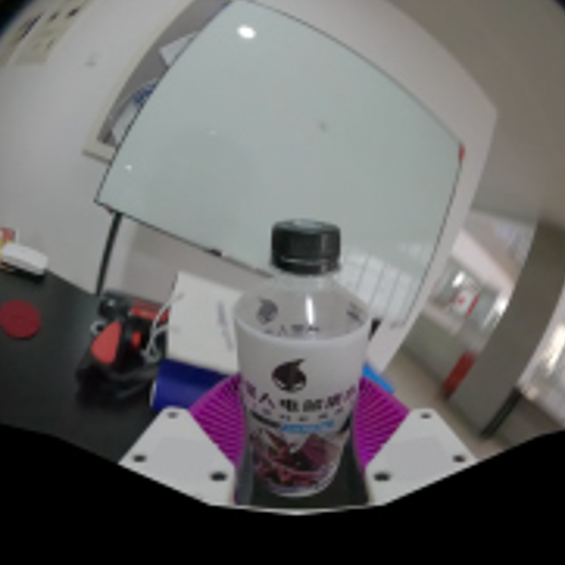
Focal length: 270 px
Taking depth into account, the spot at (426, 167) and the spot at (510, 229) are 3.70 m apart.
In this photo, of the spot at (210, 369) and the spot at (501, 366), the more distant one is the spot at (501, 366).
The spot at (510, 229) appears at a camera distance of 3.09 m.
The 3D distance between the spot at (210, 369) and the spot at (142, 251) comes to 1.00 m.
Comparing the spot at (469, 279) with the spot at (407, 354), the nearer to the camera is the spot at (469, 279).
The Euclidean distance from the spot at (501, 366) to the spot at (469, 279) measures 1.73 m.
